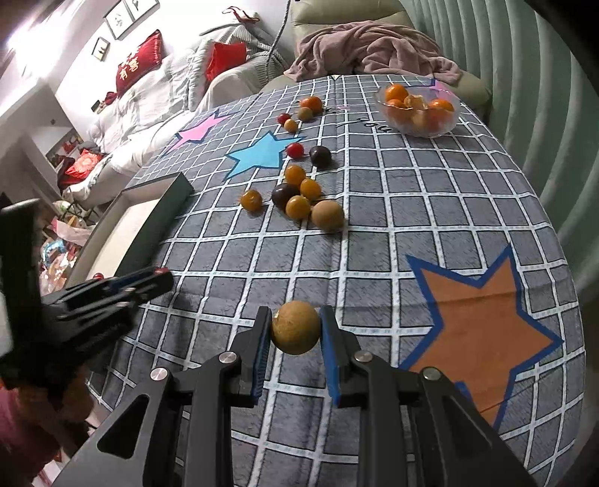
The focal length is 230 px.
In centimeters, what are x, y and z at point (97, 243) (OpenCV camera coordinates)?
(-36.7, -2.4, 31.5)

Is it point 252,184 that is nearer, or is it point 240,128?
point 252,184

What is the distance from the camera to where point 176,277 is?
217 mm

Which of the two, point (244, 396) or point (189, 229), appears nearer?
point (244, 396)

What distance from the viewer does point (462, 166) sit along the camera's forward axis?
0.641 feet

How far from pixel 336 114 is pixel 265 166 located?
0.169 meters

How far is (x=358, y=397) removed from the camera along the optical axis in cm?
6.3

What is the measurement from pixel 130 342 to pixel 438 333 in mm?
277

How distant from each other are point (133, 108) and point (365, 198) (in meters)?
2.392

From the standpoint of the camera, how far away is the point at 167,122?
3.686ft

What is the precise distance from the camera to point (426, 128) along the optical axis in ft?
0.718

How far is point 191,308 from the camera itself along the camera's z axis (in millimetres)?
188

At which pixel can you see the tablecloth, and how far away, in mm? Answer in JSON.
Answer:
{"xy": [412, 195], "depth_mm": 193}

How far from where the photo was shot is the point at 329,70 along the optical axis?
69.8 cm

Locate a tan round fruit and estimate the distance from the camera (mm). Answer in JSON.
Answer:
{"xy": [296, 327], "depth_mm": 101}

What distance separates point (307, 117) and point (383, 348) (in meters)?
0.351

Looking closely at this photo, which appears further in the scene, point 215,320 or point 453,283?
point 215,320

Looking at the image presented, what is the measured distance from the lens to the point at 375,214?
191 mm

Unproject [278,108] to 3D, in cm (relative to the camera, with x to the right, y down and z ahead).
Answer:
(-3.2, -31.3, 41.8)
